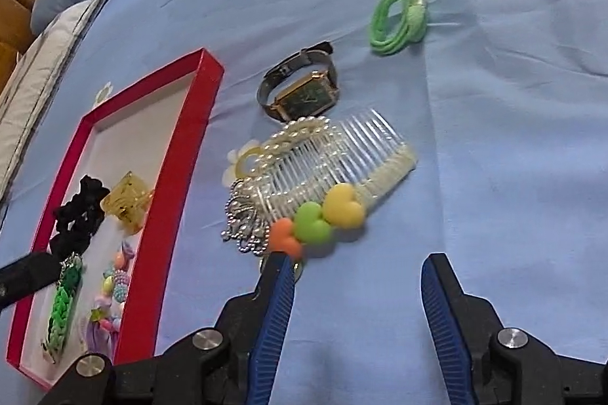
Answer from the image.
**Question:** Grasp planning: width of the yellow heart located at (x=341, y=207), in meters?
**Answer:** 0.018 meters

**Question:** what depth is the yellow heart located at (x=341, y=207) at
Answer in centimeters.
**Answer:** 17.7 centimeters

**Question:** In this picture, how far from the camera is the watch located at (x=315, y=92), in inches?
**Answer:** 9.3 inches

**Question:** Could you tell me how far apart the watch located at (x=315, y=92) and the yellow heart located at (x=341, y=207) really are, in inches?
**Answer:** 3.4 inches

